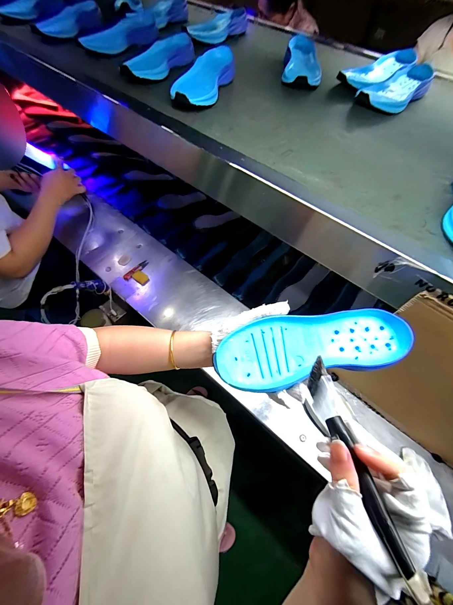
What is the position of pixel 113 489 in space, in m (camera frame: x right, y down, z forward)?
(-0.088, 0.147, 0.189)

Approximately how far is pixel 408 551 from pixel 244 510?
126.4 cm

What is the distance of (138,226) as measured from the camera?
3.036ft

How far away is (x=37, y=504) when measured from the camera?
0.162 metres

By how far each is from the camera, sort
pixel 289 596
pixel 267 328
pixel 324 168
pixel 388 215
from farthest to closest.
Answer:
pixel 324 168, pixel 388 215, pixel 267 328, pixel 289 596

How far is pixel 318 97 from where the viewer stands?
2.039 ft

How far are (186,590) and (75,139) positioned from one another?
1.459 m

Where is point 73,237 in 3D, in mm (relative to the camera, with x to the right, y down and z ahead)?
(-546, -230, 859)

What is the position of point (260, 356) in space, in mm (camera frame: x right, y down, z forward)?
(47, 74, 330)

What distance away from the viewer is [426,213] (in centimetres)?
40.0

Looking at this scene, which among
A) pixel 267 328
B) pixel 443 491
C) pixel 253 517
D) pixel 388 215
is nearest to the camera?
pixel 267 328

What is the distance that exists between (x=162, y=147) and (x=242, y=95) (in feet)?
0.945

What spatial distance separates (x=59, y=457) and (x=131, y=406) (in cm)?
7.3

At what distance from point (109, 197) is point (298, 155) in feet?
3.119

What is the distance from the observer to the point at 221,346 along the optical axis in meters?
0.319

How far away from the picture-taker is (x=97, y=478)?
0.626ft

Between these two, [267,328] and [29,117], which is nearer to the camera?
[267,328]

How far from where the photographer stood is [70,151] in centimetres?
114.6

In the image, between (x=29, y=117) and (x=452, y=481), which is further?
(x=29, y=117)

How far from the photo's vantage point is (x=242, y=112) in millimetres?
573

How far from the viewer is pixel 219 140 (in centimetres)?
47.3

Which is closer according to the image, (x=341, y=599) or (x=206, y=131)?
(x=341, y=599)

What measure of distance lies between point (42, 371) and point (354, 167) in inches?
22.95
